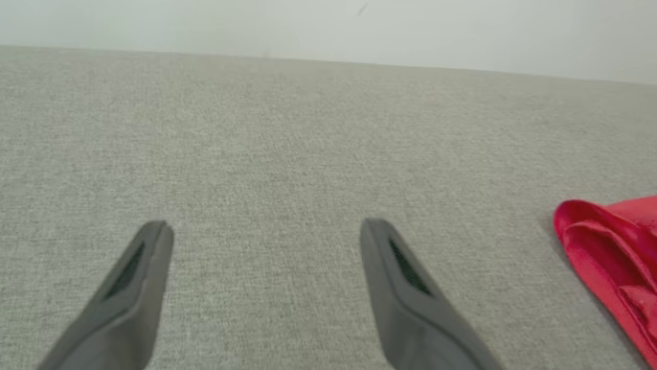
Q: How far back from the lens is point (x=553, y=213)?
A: 29.1 centimetres
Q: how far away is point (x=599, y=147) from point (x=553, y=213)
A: 12.5 centimetres
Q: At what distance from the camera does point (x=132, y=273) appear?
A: 8.4 centimetres
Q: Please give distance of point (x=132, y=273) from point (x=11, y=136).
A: 22.2 centimetres
